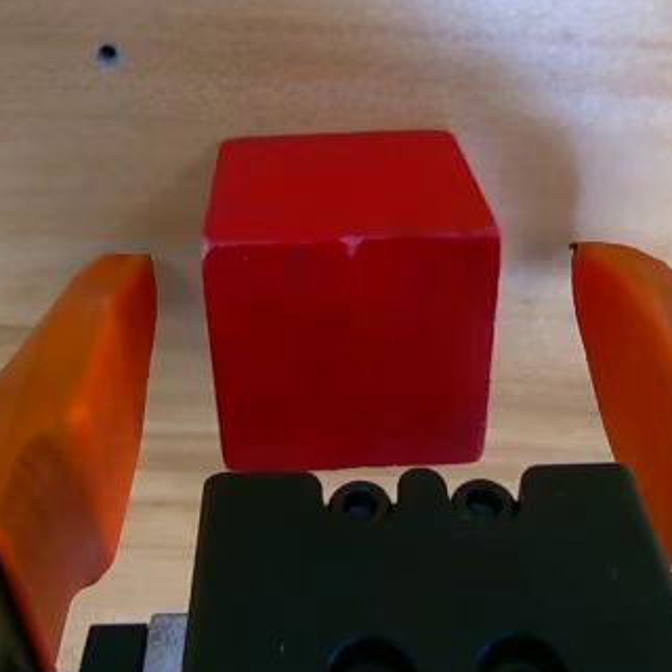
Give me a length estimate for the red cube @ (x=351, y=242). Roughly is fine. ~2 inches
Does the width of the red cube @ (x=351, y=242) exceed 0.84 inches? yep
